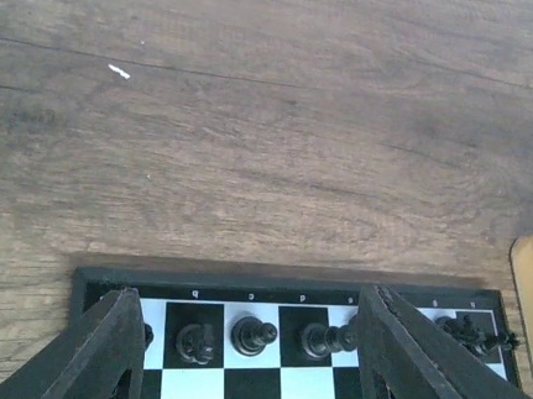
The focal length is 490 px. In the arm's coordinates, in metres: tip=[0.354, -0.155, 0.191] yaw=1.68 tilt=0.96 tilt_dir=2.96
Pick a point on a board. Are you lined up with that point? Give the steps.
Board: at (277, 390)
Going straight down, the gripper lands at: (117, 360)
Gap right in the picture ≈ 0.081 m
Gap up in the picture ≈ -0.015 m
Picture right, in the arm's axes = (cos(yaw), sin(yaw)) = (cos(1.68), sin(1.68)) = (-0.109, 0.994)
Picture up, in the arm's axes = (-sin(yaw), cos(yaw)) = (-0.994, -0.109)
Move = gap right × picture right + gap up × picture up = 0.081 × (-0.109, 0.994) + (-0.015) × (-0.994, -0.109) = (0.006, 0.082) m
Target = tip + move = (0.354, -0.155) + (0.006, 0.082) = (0.360, -0.073) m
Distance to move = √(0.006² + 0.082²) = 0.082 m
Lined up (within 0.02 m)? 0.082 ≥ 0.02, so no
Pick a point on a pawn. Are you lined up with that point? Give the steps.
Pawn: at (250, 335)
Going straight down, the gripper lands at: (117, 360)
Gap right in the picture ≈ 0.063 m
Gap up in the picture ≈ 0.011 m
Picture right, in the arm's axes = (cos(yaw), sin(yaw)) = (cos(1.68), sin(1.68)) = (-0.109, 0.994)
Picture up, in the arm's axes = (-sin(yaw), cos(yaw)) = (-0.994, -0.109)
Move = gap right × picture right + gap up × picture up = 0.063 × (-0.109, 0.994) + 0.011 × (-0.994, -0.109) = (-0.018, 0.061) m
Target = tip + move = (0.354, -0.155) + (-0.018, 0.061) = (0.336, -0.094) m
Distance to move = √((-0.018)² + 0.061²) = 0.064 m
Lined up (within 0.02 m)? 0.064 ≥ 0.02, so no
